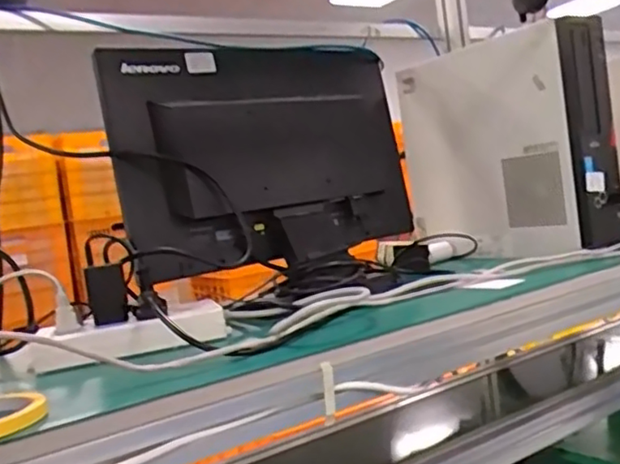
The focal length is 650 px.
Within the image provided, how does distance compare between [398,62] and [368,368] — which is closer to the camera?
[368,368]

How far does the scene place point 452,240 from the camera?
1.051 metres

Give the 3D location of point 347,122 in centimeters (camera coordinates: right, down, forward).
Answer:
(5.3, -15.3, 91.4)

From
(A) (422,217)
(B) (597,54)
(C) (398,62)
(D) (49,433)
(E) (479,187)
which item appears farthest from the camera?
(C) (398,62)

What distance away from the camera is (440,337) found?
0.655m

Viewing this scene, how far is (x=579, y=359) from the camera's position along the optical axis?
1.412 metres

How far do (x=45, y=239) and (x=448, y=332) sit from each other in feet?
6.663

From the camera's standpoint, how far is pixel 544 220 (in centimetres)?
91.4

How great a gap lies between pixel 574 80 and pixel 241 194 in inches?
18.39

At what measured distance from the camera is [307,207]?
853 mm

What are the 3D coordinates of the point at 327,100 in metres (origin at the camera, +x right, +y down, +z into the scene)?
(0.024, -0.181, 0.899)

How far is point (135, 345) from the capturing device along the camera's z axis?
62.5cm

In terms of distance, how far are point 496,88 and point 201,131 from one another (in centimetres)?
46.7

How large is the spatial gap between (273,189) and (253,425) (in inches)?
14.27

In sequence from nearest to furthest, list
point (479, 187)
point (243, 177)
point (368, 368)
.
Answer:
point (368, 368), point (243, 177), point (479, 187)

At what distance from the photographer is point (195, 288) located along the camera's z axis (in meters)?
0.804

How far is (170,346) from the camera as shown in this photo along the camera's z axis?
2.107ft

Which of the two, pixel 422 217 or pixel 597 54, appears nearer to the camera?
pixel 597 54

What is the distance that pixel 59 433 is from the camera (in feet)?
1.473

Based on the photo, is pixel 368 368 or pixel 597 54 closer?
pixel 368 368

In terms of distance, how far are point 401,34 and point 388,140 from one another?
35.2 cm

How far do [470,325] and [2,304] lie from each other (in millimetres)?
521

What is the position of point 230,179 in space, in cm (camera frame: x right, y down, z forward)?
(-9.5, -6.3, 78.3)
